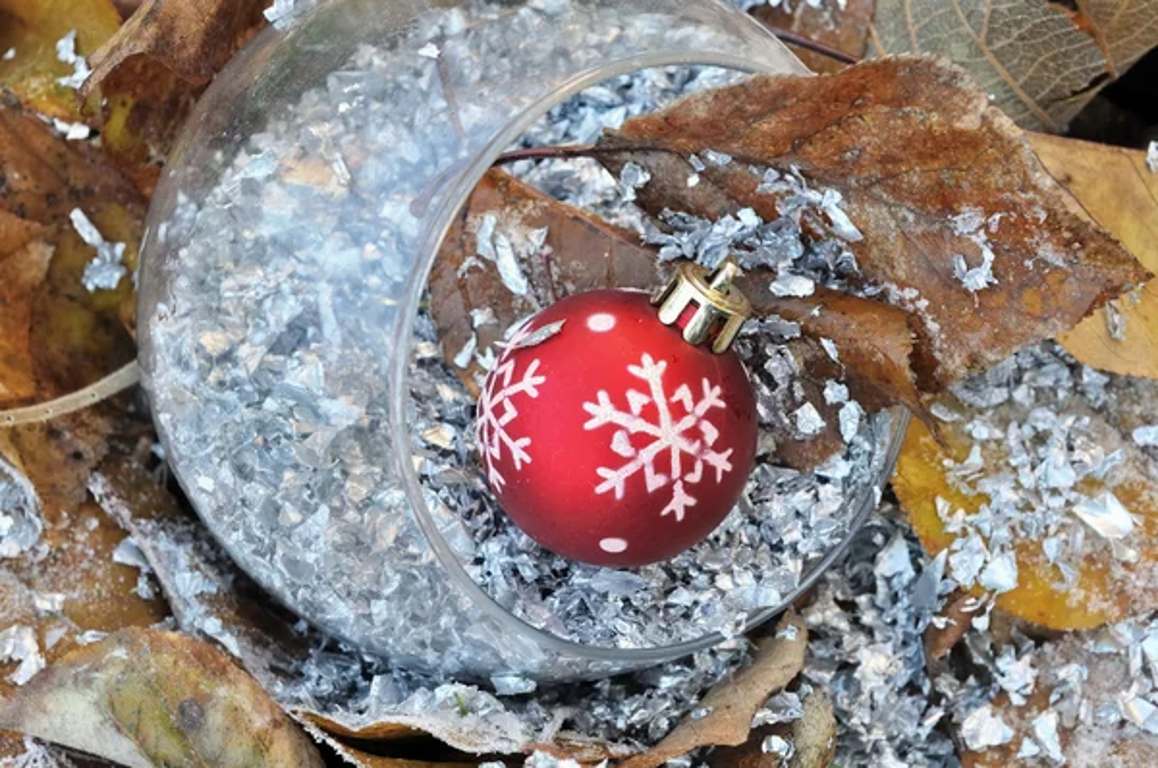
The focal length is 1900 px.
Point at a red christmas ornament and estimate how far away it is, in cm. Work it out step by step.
Location: (624, 421)
Edge pixels: (535, 537), (732, 267)
Size in the image = √((732 − 535)² + (537 − 267)²) = 334 px
Real size ≈ 5.0 cm
Distance = focal length × real size ÷ size in the image = 1900 × 5.0 ÷ 334 = 28.4 cm
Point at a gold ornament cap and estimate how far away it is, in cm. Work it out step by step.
Location: (705, 301)
Edge pixels: (670, 280), (740, 327)
Size in the image = √((740 − 670)² + (327 − 280)²) = 84 px
Real size ≈ 1.2 cm
Distance = focal length × real size ÷ size in the image = 1900 × 1.2 ÷ 84 = 27.1 cm
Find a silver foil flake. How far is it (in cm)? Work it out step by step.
Location: (103, 259)
Edge pixels: (80, 209), (112, 288)
Size in the image = √((112 − 80)² + (288 − 209)²) = 85 px
Real size ≈ 1.6 cm
Distance = focal length × real size ÷ size in the image = 1900 × 1.6 ÷ 85 = 35.8 cm
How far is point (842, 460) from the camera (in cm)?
32.0
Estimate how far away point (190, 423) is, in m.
0.317
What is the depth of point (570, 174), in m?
0.352
